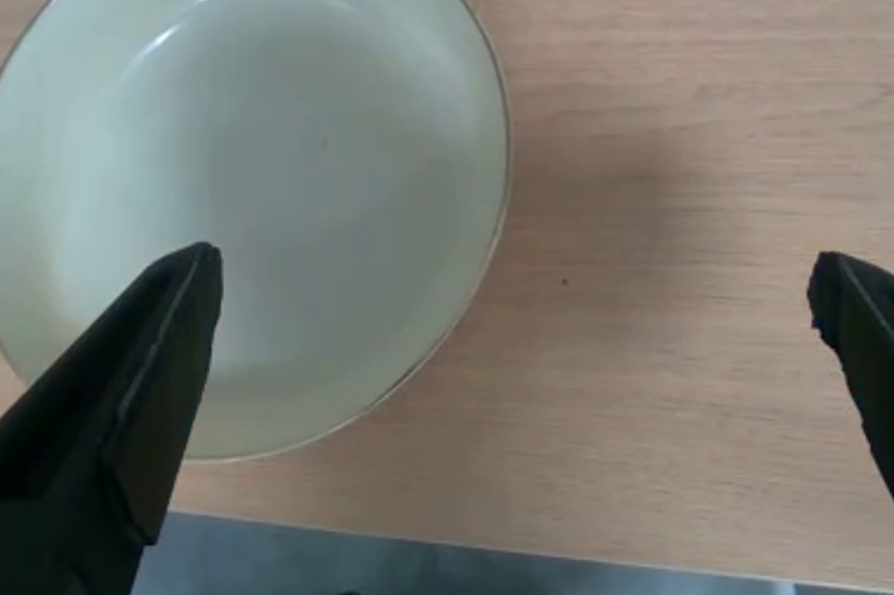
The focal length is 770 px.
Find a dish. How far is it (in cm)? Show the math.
Location: (245, 165)
Edges: (7, 60), (479, 283)
Span in pixels = √((479 - 7)² + (283 - 60)²) = 522 px
True span ≈ 14.0 cm
Distance from the camera = focal length · true span / span in pixels = 770 · 14.0 / 522 = 20.7 cm
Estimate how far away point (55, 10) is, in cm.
20.6
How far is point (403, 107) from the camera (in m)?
0.22
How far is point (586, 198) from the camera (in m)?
0.20
